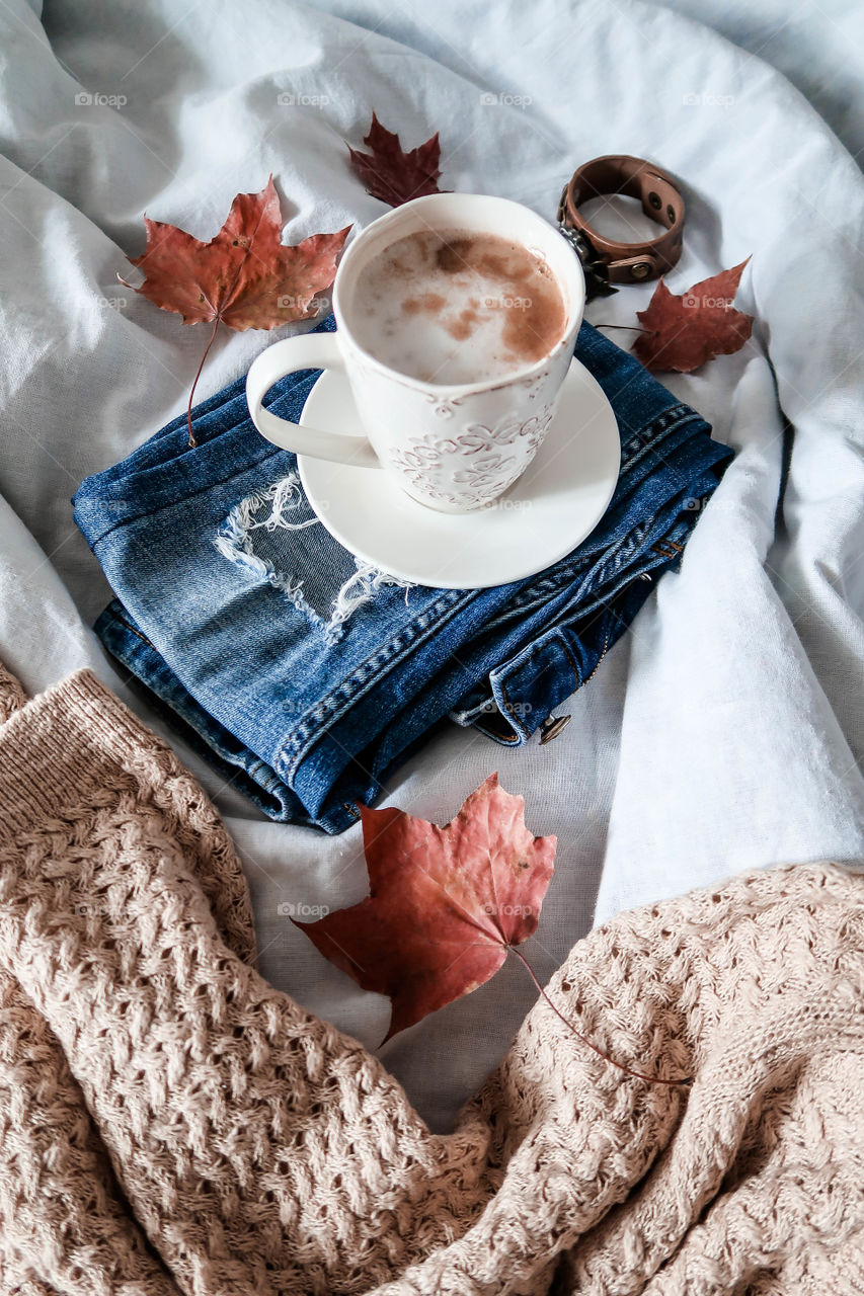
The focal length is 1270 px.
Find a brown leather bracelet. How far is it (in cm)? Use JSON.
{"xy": [609, 250], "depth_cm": 63.1}
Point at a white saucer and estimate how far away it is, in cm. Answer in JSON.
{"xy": [481, 532], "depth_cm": 54.3}
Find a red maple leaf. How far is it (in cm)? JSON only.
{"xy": [238, 272], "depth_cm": 61.0}
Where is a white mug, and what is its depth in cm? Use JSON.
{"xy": [418, 411], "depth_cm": 46.8}
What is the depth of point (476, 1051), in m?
0.522
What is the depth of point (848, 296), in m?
0.594
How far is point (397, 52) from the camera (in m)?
0.665
